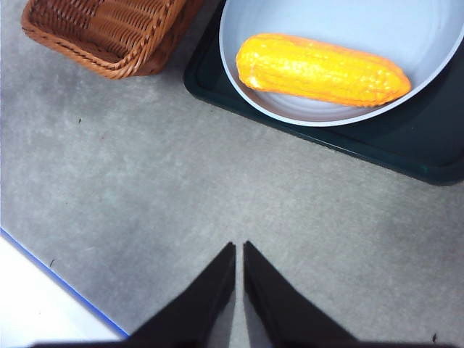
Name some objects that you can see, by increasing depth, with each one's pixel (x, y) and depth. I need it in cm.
1. black tray: [422, 138]; 24.6 cm
2. yellow corn cob: [280, 63]; 25.4 cm
3. light blue bowl: [421, 37]; 26.1 cm
4. brown wicker basket: [114, 39]; 38.8 cm

